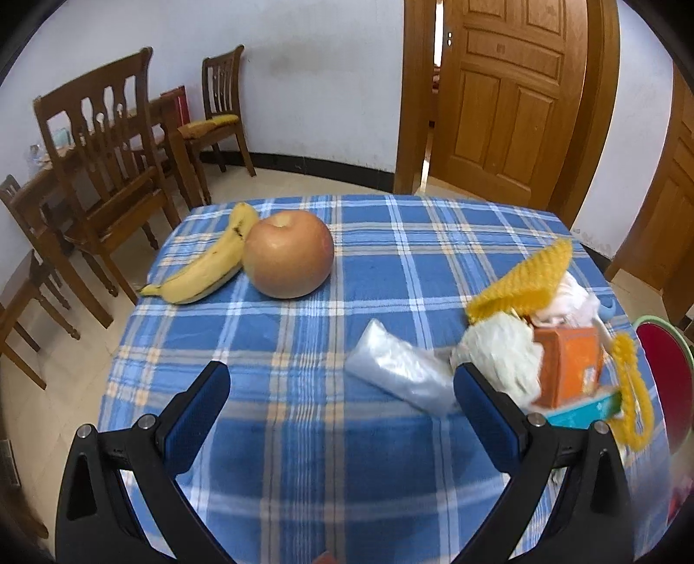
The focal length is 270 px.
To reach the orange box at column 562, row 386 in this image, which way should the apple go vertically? down
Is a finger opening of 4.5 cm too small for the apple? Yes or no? yes
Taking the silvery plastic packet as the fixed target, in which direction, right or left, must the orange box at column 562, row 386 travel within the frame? left
